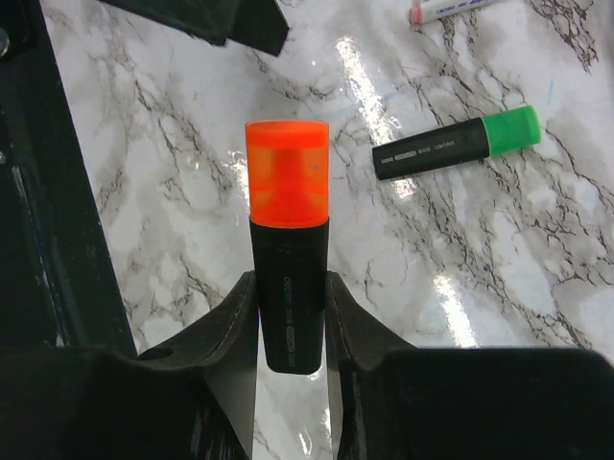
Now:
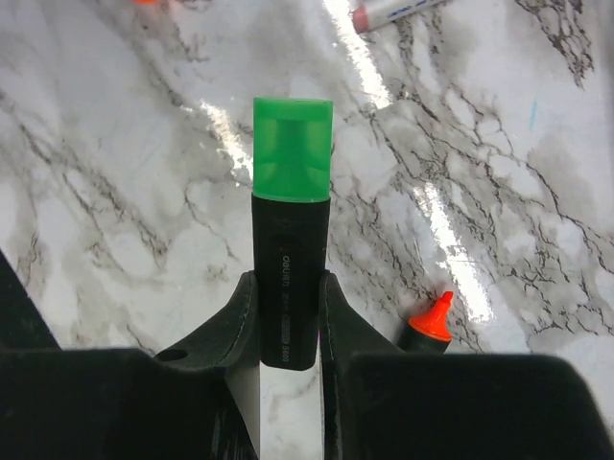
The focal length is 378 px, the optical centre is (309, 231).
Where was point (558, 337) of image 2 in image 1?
[581, 289]
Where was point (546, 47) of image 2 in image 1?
[559, 42]
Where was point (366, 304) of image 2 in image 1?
[402, 245]
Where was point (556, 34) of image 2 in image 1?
[567, 33]
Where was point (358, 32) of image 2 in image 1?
[412, 24]
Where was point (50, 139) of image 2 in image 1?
[156, 92]
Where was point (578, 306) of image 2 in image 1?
[598, 258]
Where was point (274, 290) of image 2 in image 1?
moved
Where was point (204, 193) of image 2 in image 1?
hidden
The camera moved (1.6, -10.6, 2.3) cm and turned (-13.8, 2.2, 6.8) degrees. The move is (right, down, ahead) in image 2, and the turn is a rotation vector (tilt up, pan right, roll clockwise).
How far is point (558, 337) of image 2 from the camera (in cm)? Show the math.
In image 1: (581, 289)
Lens distortion: small
Corrected for the turn = (581, 289) rotated by (13.8, -2.2, -6.8) degrees = (560, 166)
Parallax in y = 166 − 337 = -171 px
Pixels from centre = 166 − 231 = -65 px
Depth = (focal length × move down − pixels from centre × move ahead) ÷ parallax = (378 × (-10.6) − (-65) × 2.3) ÷ (-171) = (-4006.8 − (-149.5)) ÷ (-171) = -3857.3 ÷ (-171) = 22.6 cm
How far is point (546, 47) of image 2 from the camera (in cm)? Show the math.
In image 1: (559, 42)
Lens distortion: small
Corrected for the turn = (559, 42) rotated by (13.8, -2.2, -6.8) degrees = (548, -117)
Parallax in y = -117 − 47 = -164 px
Pixels from centre = -117 − 231 = -348 px
Depth = (focal length × move down − pixels from centre × move ahead) ÷ parallax = (378 × (-10.6) − (-348) × 2.3) ÷ (-164) = (-4006.8 − (-800.4)) ÷ (-164) = -3206.4 ÷ (-164) = 19.6 cm
